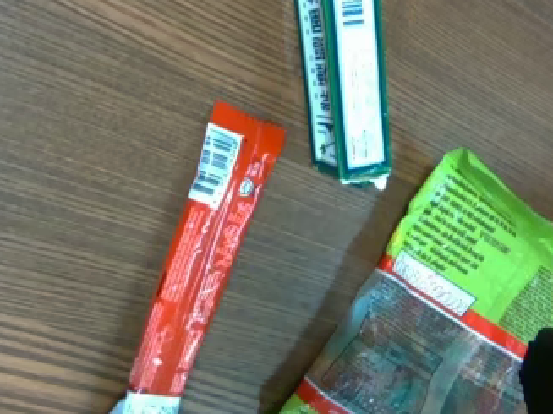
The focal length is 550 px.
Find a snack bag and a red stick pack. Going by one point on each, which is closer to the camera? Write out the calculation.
Snack bag: pixel (406, 399), depth ≈ 27.1 cm
Red stick pack: pixel (244, 139), depth ≈ 23.8 cm
Compare the depths: 23.8 < 27.1
Closer: red stick pack
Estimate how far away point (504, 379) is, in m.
0.292
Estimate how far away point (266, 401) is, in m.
0.268
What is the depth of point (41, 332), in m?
0.223
